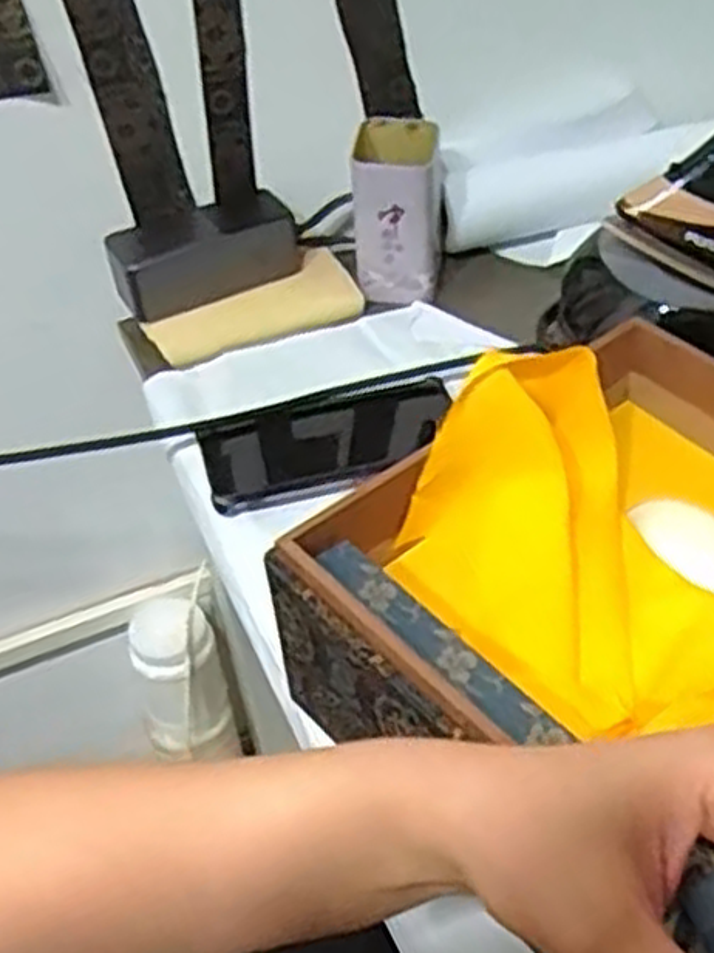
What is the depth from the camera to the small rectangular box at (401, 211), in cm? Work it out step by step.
Edges: (393, 117), (398, 306)
True size parallel to the image plane ≈ 14.1 cm
Size in the image = √((398 − 393)² + (306 − 117)²) = 189 px
Focal length ≈ 1040 px
Distance from the camera = focal length × true size ÷ size in the image = 1040 × 14.1 ÷ 189 = 77.6 cm
